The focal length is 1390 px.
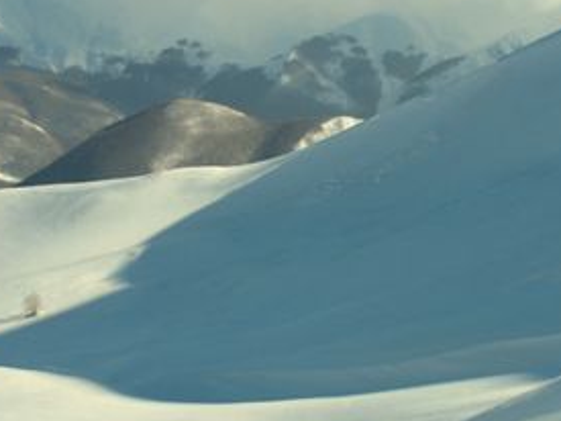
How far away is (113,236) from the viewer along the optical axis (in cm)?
5369

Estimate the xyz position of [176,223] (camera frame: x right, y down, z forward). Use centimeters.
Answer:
(-392, 50, 5237)

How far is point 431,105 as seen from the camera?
5322 cm

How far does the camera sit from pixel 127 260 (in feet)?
161

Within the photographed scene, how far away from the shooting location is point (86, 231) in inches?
2170

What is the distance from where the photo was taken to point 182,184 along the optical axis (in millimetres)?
58813

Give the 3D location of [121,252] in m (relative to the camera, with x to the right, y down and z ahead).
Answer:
(-5.79, 1.52, 50.49)

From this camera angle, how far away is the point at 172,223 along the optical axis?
173 ft

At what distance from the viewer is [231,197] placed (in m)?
53.7

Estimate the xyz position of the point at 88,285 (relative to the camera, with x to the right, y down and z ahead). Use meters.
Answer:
(-6.46, 2.50, 46.61)

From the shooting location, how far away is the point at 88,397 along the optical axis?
34.0 metres

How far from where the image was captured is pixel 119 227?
54.6m

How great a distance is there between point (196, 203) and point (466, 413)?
3075 centimetres
